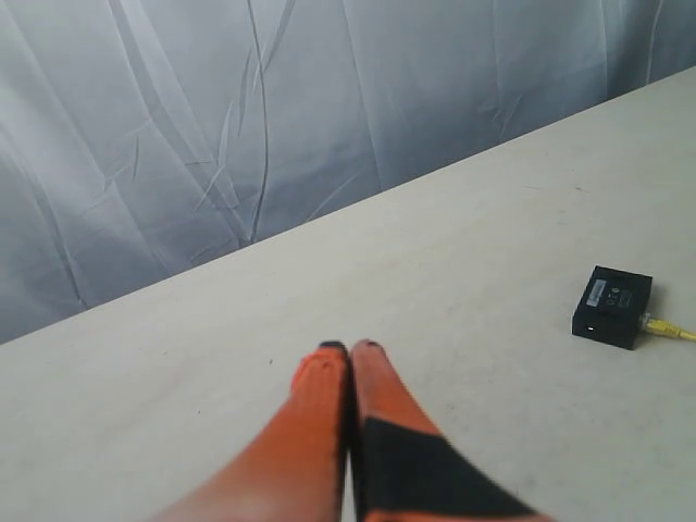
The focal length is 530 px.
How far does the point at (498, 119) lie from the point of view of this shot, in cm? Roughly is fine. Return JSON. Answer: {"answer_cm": 101}
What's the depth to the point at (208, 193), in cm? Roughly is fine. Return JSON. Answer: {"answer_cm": 86}
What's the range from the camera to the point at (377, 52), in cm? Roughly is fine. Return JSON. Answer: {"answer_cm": 85}
